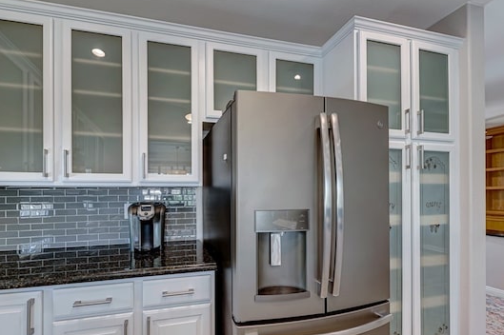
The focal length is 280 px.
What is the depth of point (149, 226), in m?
1.834
